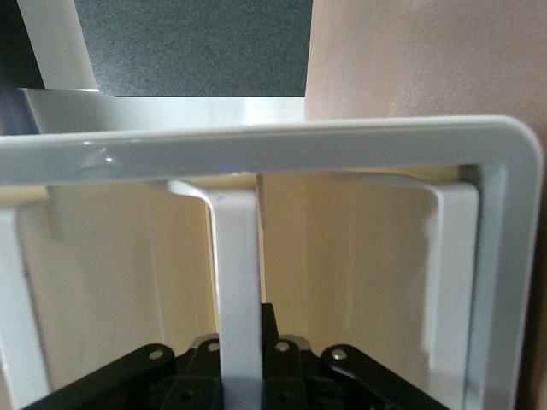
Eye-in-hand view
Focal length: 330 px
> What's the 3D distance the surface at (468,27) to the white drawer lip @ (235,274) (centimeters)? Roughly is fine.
13cm
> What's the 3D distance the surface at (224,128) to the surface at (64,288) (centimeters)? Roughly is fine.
8cm
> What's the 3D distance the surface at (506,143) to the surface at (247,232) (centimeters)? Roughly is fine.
7cm
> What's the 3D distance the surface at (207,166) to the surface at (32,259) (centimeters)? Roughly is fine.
6cm
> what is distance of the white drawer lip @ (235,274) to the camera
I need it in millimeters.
94mm
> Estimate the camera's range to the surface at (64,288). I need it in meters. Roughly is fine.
0.11m
